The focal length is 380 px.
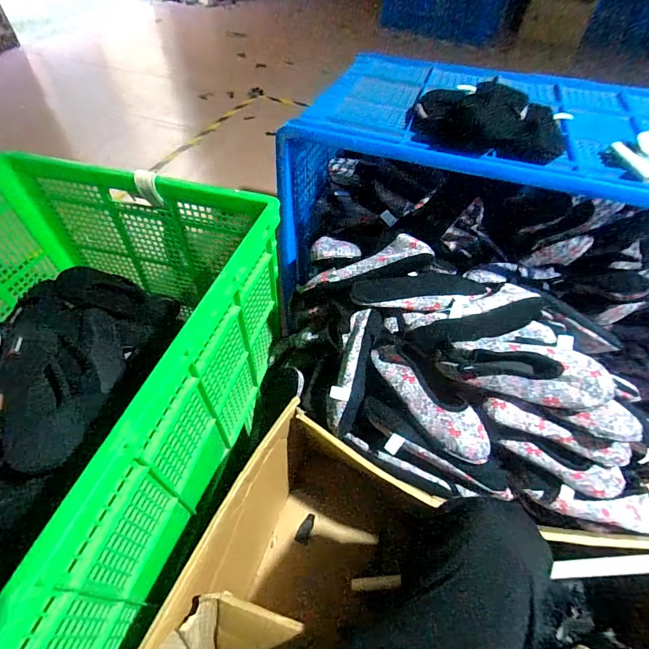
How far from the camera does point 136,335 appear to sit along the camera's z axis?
0.889m

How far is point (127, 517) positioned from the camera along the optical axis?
489 millimetres

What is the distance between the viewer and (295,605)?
2.479ft

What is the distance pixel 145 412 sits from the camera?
0.462 metres

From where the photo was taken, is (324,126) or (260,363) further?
(260,363)

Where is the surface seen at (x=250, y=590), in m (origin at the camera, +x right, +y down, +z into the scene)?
(-0.149, 0.537, 0.756)

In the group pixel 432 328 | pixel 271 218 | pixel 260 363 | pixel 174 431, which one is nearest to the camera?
pixel 174 431

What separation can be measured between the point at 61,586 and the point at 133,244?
74.9 cm

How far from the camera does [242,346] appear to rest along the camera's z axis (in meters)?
0.746

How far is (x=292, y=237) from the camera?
844 mm

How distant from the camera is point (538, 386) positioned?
0.591 metres

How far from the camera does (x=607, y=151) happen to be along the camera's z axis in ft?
2.340

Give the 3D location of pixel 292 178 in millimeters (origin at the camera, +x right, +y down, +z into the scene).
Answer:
(-64, -289, 739)

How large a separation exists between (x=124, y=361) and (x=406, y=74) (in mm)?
965

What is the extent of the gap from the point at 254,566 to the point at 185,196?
785 mm

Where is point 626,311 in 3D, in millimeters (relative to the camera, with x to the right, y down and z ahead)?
(753, -32, 935)

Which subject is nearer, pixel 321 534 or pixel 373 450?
pixel 373 450

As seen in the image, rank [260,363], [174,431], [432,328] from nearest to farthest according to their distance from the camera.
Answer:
[174,431], [432,328], [260,363]

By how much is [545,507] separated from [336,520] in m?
0.421

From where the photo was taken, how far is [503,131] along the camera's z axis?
651 mm

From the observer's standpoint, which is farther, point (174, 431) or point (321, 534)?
point (321, 534)

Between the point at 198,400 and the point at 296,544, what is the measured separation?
434 millimetres

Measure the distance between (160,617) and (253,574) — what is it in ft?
0.927
